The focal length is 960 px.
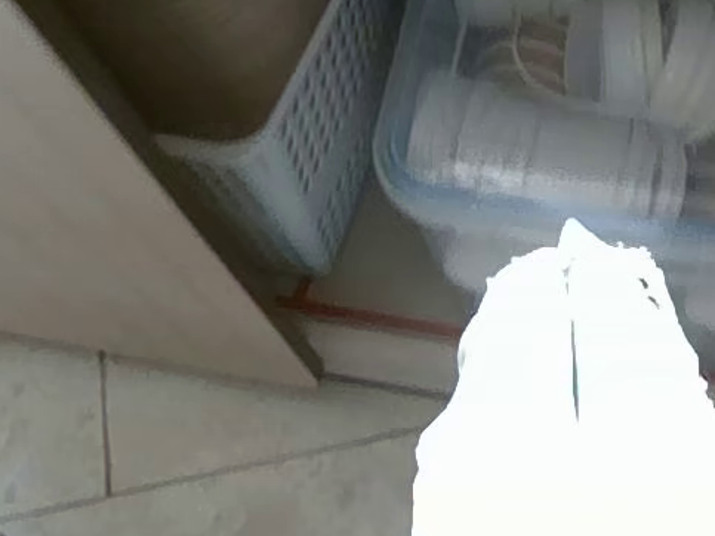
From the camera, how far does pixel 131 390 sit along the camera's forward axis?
2.747ft

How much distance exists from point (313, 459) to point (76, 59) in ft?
1.482

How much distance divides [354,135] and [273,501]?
29.7cm

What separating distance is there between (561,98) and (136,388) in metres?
0.474

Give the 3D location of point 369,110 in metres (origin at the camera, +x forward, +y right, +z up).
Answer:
(0.701, 0.011, 0.113)

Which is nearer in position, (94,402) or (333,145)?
(333,145)

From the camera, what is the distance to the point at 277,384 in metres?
0.810

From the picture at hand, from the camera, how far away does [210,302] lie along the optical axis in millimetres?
610

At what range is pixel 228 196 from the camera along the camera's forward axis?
2.013 ft

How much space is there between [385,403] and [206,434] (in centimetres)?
15.1

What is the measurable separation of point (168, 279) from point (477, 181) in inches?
7.93

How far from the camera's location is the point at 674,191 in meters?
0.482

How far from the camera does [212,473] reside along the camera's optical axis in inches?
30.99

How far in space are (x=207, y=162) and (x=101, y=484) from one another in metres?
0.357

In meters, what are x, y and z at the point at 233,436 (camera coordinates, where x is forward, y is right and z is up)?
(0.798, -0.099, -0.139)

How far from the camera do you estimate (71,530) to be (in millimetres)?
792

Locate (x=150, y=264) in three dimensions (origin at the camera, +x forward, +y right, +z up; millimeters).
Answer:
(574, -117, 1)

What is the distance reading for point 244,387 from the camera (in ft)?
2.676

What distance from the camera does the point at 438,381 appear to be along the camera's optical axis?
725 millimetres
